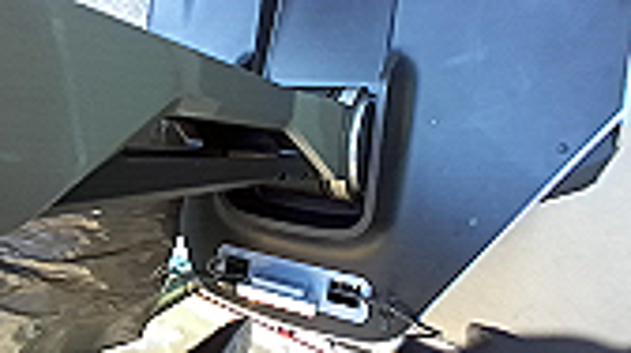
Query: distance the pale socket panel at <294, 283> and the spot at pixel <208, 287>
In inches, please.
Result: 5.6 in.
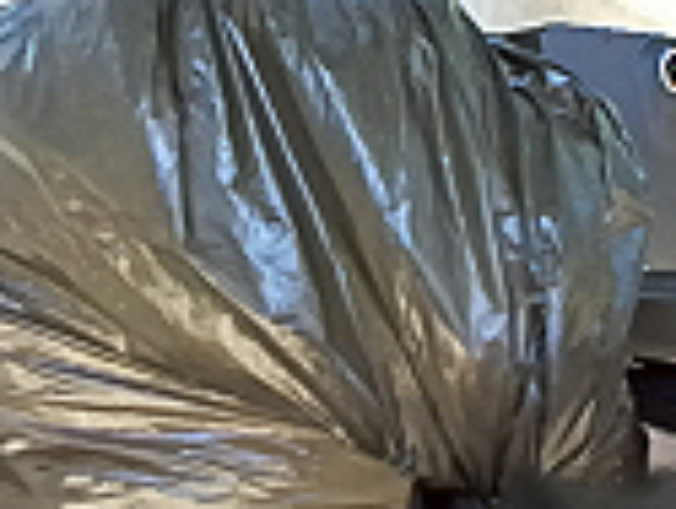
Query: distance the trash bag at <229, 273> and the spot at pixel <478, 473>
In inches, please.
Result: 3.3 in.
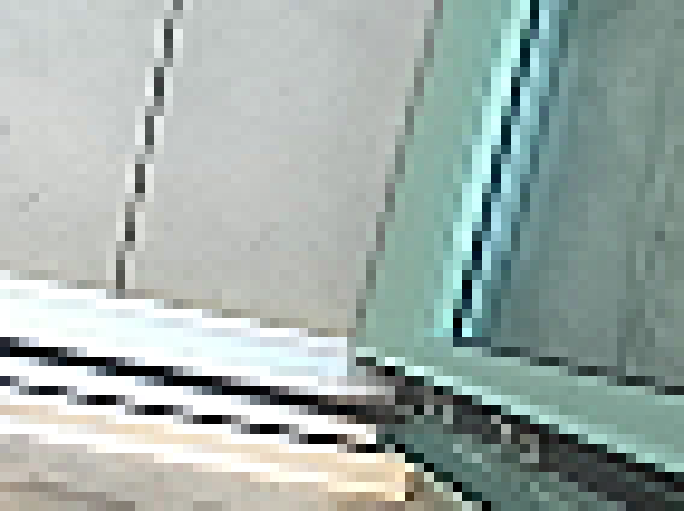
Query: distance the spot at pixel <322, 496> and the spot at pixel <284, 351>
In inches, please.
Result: 8.1 in.
